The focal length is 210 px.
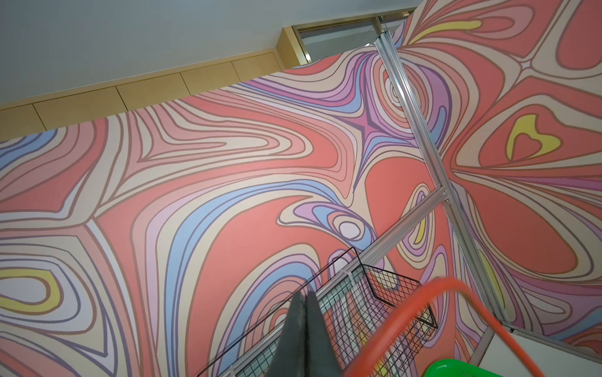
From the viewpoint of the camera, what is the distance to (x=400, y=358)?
551 millimetres

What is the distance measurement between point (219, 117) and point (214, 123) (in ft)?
0.06

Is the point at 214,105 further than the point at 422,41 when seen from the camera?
No

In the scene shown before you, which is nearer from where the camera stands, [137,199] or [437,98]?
[137,199]

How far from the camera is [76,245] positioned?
338 millimetres

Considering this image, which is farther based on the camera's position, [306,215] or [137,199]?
[306,215]

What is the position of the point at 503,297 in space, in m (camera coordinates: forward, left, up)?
(0.691, -0.659, -0.347)

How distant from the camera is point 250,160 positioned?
479 mm

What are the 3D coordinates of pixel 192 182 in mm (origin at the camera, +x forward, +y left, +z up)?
(425, 222, 5)

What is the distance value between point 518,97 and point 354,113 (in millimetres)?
365

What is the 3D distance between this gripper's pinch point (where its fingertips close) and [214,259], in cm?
37.9

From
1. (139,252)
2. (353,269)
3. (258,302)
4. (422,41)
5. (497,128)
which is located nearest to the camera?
(139,252)

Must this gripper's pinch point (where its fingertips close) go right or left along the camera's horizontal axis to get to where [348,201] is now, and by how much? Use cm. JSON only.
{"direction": "right", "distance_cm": 12.5}

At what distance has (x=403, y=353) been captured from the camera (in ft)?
1.83

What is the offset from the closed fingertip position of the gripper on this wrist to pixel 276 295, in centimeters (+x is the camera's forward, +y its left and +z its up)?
(36.1, 5.7, -17.3)

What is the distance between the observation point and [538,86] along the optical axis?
1.468 feet

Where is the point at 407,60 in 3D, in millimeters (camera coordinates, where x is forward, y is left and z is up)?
(640, -318, 353)

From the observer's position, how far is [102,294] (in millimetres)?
342

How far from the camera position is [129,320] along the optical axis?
13.79 inches

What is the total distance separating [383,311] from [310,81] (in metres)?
0.61

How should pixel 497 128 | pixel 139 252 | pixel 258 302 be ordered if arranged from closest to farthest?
pixel 139 252, pixel 258 302, pixel 497 128

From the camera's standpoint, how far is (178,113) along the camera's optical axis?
43.3cm

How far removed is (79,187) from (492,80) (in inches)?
34.36

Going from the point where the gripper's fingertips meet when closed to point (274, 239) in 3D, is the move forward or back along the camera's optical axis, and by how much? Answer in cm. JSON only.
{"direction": "forward", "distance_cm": 38.0}

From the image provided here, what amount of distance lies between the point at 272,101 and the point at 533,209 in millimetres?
711

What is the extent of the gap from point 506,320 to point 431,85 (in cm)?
76.6

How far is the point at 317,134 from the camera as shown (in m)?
0.56
